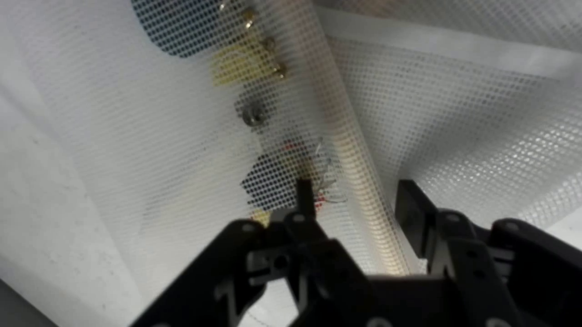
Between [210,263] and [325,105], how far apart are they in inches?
3.33

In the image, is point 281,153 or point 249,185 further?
point 249,185

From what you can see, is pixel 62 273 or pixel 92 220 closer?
pixel 92 220

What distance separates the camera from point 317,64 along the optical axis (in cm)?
14.3

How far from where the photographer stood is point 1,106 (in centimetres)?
26.4

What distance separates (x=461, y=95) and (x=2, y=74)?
0.301 meters

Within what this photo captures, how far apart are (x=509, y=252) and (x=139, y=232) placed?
0.277 metres

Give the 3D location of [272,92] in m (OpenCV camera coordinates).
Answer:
(-0.010, -0.034, 0.160)

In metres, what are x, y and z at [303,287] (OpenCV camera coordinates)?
(0.003, 0.039, 0.105)

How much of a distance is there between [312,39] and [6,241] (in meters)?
0.477

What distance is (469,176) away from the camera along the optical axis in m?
0.155

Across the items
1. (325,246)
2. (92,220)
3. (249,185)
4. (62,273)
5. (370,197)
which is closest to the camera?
(325,246)

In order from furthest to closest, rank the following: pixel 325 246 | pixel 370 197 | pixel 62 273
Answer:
pixel 62 273 → pixel 370 197 → pixel 325 246

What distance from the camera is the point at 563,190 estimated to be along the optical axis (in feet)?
0.474

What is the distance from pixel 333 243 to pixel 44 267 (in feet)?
1.518

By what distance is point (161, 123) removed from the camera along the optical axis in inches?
8.24

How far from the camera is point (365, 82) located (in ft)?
0.492

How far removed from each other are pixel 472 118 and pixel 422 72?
2.9cm

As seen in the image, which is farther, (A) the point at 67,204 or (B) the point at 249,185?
(A) the point at 67,204

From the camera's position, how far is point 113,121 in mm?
227

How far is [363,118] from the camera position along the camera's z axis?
157 millimetres

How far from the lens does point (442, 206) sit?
0.547ft

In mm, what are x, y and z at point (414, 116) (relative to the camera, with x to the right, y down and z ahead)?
(55, -21, 150)
